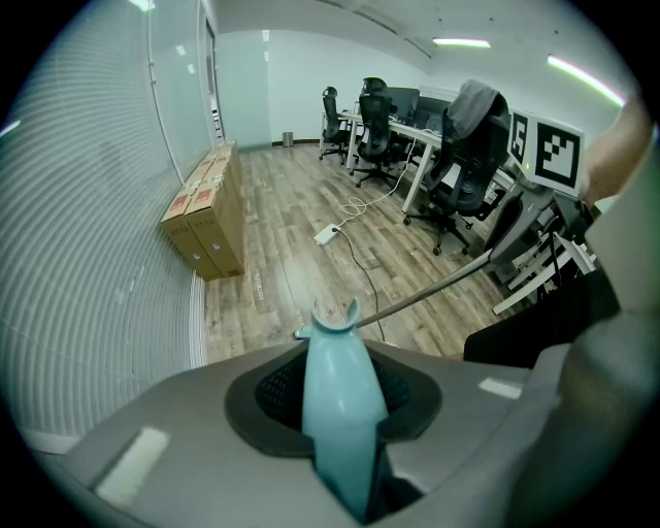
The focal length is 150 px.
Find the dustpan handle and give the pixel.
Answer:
(336,371)

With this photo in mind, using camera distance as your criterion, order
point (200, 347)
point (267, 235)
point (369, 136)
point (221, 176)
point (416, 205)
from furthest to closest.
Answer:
point (416, 205) > point (369, 136) > point (267, 235) > point (221, 176) > point (200, 347)

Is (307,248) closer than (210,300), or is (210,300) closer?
(210,300)

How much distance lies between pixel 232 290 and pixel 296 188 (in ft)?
4.201

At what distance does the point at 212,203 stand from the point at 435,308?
50.35 inches

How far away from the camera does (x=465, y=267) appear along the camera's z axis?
19.9 cm

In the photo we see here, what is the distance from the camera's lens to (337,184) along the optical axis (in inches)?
67.98

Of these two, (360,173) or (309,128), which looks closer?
(360,173)

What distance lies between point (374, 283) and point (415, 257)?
1.425 feet

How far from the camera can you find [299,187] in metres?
1.605

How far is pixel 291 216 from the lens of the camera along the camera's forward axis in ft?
4.104

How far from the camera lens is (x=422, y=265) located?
1030mm

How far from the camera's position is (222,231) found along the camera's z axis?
0.614 m

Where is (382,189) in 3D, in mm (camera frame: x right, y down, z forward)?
(643, -916, 1760)

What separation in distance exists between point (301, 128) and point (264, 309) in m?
3.774

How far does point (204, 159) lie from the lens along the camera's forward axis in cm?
101.4

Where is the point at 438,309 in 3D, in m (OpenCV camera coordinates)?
(0.666, 0.285, 0.819)

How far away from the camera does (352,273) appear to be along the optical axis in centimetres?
93.2
